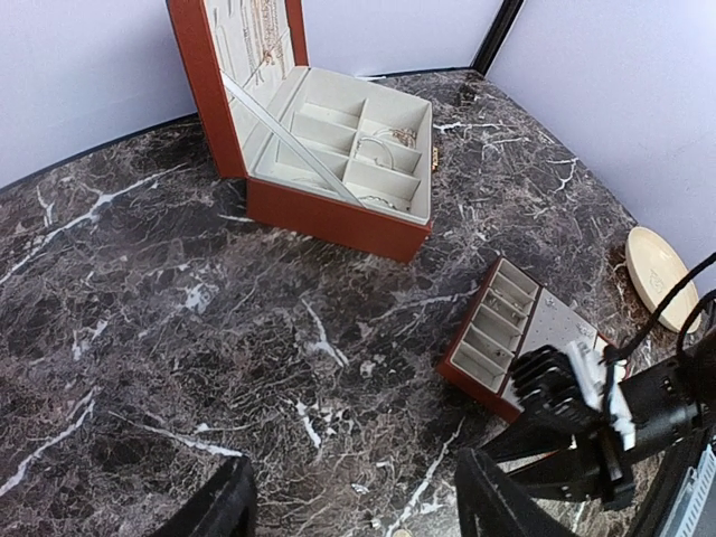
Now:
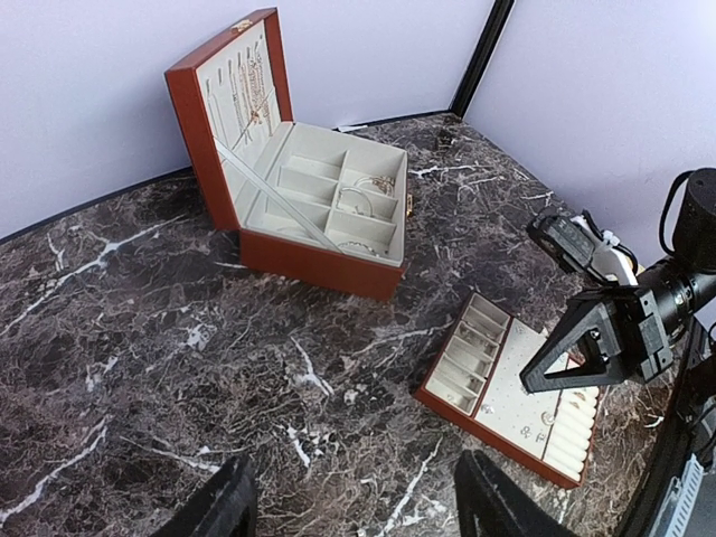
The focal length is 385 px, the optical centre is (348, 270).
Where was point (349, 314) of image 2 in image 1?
[367, 276]
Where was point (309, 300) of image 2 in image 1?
[322, 259]
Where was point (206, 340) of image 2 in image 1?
[206, 302]
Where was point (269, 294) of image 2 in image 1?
[278, 251]
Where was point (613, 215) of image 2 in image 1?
[638, 187]
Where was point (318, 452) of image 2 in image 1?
[330, 431]
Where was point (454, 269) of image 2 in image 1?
[480, 231]
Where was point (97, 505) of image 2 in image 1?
[84, 488]
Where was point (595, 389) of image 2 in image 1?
[621, 367]
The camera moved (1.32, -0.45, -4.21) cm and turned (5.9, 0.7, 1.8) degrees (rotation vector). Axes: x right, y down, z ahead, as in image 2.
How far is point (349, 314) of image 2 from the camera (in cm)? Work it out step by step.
Match in image 1: (367, 276)
Lens distortion: small
Without the rotation = (367, 276) rotated by (-5.9, -0.7, -1.8) degrees = (363, 315)
Parallax in x = 363 - 349 = 14 px
Pixels from centre = 363 - 348 = 15 px
Depth = (focal length · move right - pixels from centre · move ahead) / parallax = (385 · 1.32 - 15 · (-4.21)) / 14 = (508.2 - (-63.15)) / 14 = 571.35 / 14 = 40.8 cm
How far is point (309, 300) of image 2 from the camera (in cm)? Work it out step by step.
Match in image 1: (322, 259)
Lens distortion: small
Without the rotation = (322, 259) rotated by (-5.9, -0.7, -1.8) degrees = (317, 300)
Parallax in x = 317 - 309 = 8 px, too small to triangulate
Depth ≈ 41.1 cm
